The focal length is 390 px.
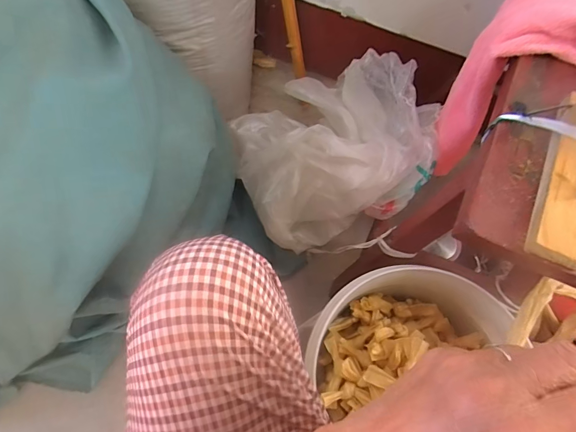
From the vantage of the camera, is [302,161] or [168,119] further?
[302,161]

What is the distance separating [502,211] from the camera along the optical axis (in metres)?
0.33

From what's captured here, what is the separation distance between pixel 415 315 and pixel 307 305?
0.845 feet

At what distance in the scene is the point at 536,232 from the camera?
30.8 cm

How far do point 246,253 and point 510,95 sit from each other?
293 millimetres

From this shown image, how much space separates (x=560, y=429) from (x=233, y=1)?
623mm

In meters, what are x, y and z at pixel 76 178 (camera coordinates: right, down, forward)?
(-0.196, -0.035, 0.359)

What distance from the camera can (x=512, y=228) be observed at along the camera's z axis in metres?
0.32

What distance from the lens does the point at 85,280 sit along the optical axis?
392mm

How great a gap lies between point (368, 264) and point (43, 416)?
1.992 feet

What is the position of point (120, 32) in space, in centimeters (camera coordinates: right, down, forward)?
(-16.3, -17.8, 37.4)

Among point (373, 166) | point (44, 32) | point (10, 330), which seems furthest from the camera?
point (373, 166)

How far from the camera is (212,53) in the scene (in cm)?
62.0

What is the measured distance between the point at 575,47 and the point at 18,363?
2.202 ft

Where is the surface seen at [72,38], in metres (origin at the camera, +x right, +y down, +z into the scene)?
(-0.198, -0.163, 0.355)

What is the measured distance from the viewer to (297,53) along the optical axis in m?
0.74

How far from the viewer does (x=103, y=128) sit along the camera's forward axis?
364mm

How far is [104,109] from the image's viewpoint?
0.36m

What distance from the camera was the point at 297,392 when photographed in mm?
306

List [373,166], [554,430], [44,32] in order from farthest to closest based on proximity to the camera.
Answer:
[373,166] > [44,32] > [554,430]

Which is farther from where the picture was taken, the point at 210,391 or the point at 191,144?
the point at 191,144

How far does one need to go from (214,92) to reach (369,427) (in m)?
0.60

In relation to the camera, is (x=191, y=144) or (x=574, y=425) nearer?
(x=574, y=425)
